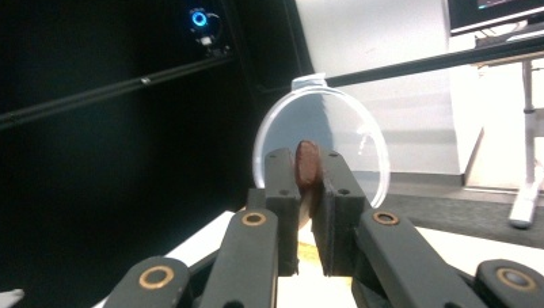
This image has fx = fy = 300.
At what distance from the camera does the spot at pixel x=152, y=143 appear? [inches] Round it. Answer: 50 in
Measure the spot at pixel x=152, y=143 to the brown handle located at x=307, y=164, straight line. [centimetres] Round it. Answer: 128 cm
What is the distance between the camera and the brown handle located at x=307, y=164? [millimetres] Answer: 94 mm
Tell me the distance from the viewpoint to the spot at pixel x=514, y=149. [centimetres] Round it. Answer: 194 cm
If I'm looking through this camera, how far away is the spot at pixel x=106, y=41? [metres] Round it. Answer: 1.13 m
